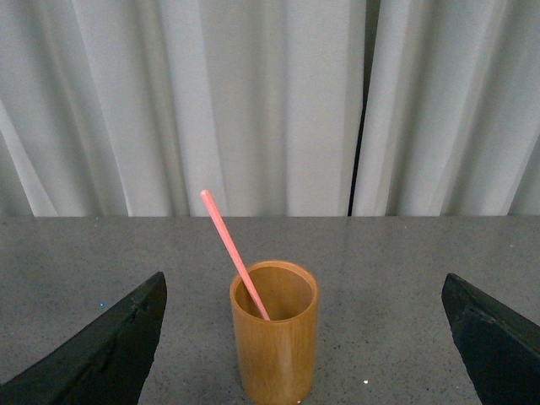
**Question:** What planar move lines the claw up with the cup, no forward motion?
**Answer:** Correction is 0.3 cm left and 18.2 cm down.

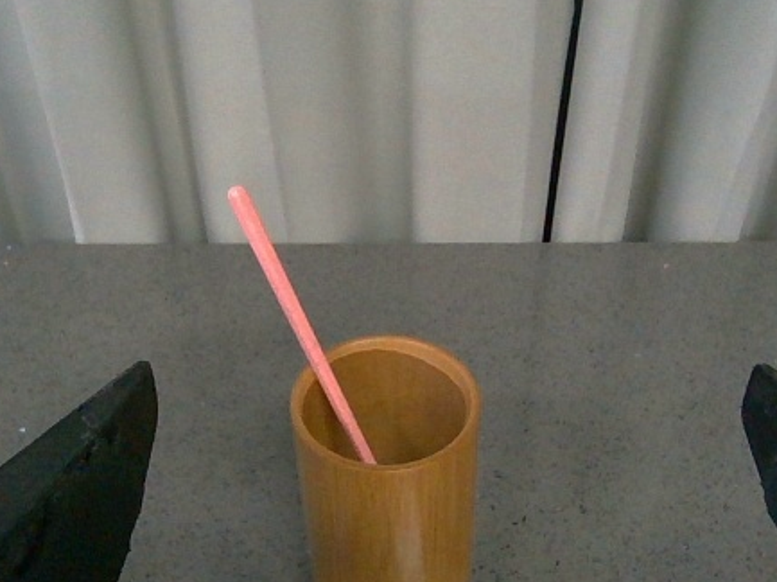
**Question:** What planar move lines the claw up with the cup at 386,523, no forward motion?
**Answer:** Correction is 0.5 cm left and 18.2 cm down.

